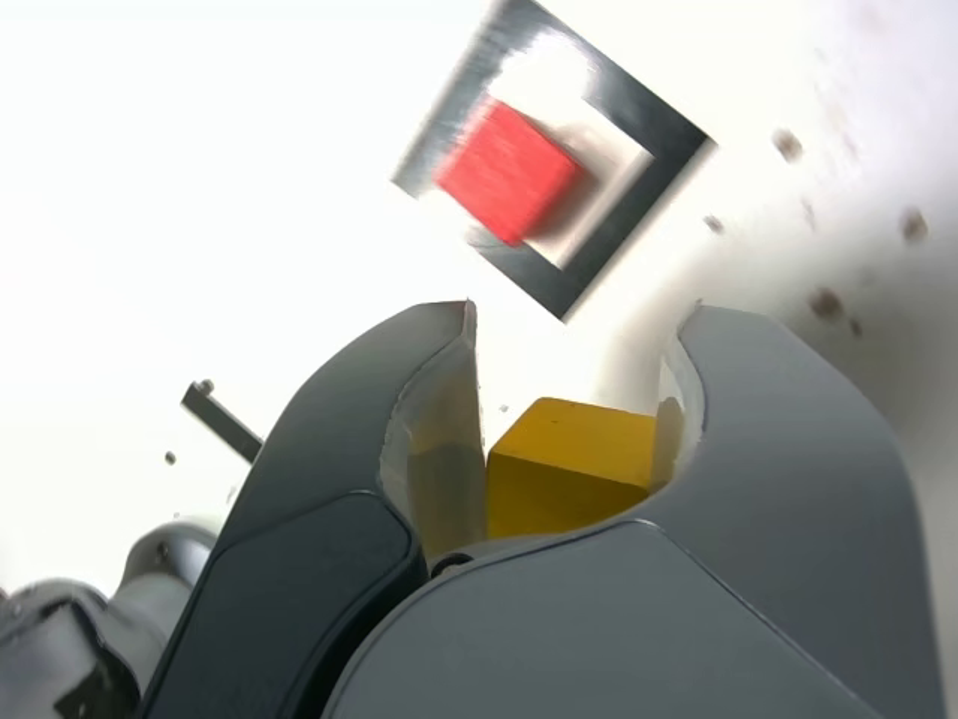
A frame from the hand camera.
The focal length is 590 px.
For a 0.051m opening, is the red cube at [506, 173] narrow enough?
Yes
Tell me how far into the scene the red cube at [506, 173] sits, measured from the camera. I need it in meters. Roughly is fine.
About 0.22m from the camera.
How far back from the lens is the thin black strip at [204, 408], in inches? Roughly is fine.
Looks like 14in.
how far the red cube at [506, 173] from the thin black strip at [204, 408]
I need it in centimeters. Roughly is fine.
approx 24cm
